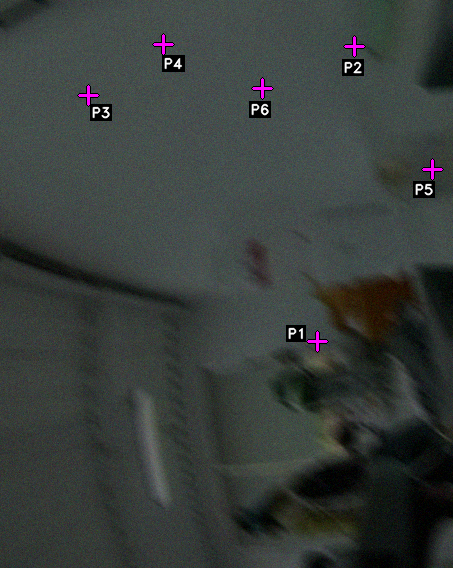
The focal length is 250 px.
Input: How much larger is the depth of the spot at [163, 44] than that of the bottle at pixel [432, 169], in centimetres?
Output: 17.4
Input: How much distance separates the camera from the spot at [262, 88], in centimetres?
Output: 43.0
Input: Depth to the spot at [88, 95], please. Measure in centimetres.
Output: 46.1
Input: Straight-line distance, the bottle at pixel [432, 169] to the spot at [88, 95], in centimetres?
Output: 67.0
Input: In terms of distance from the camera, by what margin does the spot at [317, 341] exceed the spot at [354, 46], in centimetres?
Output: 372.7
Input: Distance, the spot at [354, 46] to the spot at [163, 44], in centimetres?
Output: 36.1
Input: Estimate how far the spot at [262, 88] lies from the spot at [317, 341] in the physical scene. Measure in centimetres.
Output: 403.0
